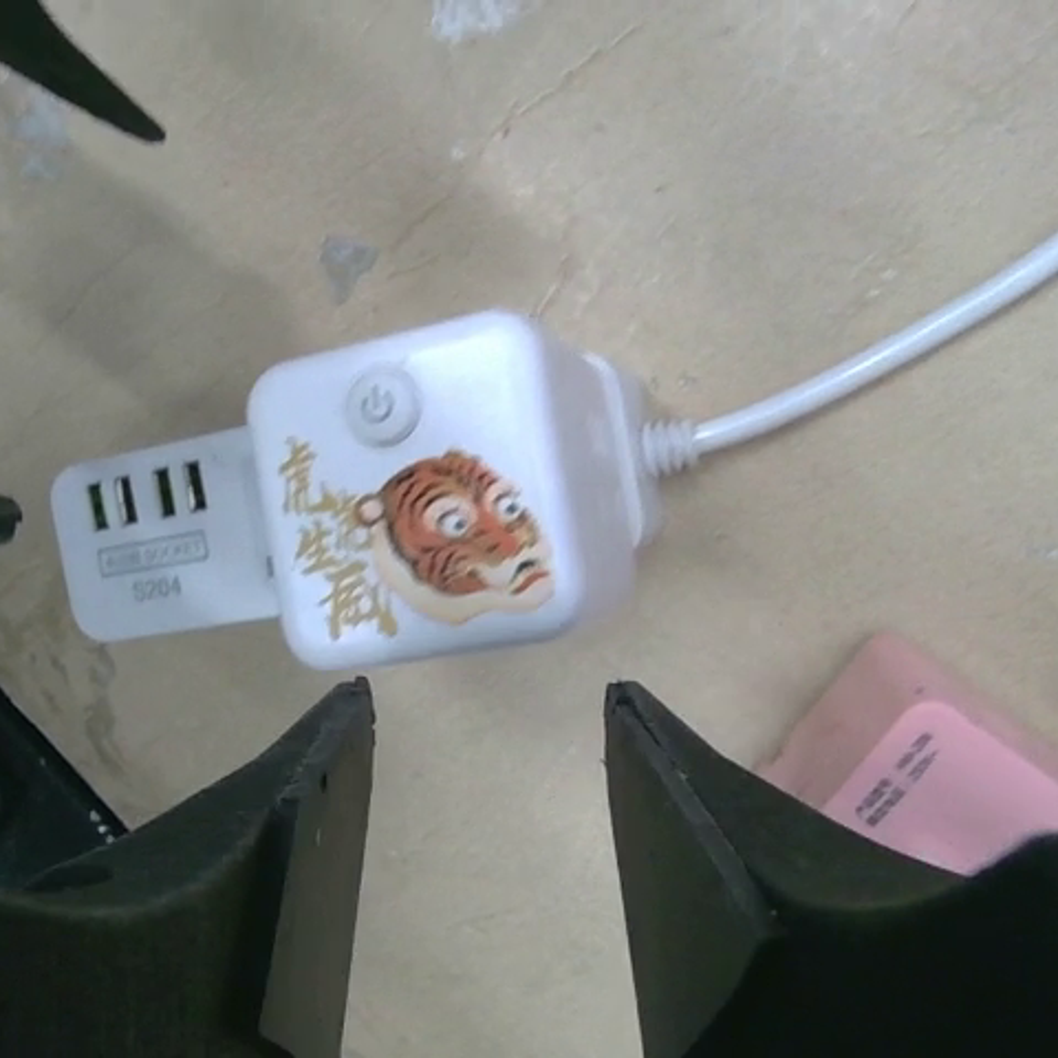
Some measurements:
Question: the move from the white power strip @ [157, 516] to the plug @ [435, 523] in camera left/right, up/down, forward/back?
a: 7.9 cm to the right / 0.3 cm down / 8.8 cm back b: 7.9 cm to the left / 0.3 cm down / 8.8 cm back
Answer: a

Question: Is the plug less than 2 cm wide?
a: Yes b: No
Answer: b

